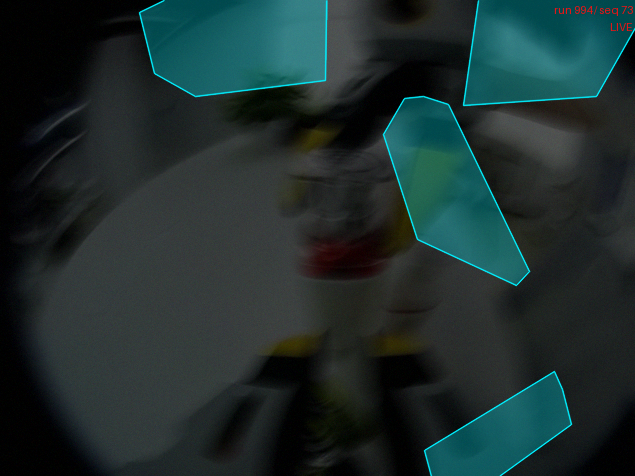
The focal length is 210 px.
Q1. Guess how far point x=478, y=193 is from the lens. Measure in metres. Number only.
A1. 1.007

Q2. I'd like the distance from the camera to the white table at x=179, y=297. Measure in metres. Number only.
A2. 0.209

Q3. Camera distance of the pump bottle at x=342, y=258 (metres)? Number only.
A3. 0.089

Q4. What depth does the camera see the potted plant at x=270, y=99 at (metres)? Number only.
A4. 0.599

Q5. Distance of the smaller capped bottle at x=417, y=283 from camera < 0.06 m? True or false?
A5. false

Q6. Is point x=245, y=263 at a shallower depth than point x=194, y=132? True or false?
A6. true

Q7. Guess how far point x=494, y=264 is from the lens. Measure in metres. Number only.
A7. 1.378

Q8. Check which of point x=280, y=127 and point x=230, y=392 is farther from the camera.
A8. point x=280, y=127

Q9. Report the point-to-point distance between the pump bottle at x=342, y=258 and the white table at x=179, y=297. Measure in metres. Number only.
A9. 0.248

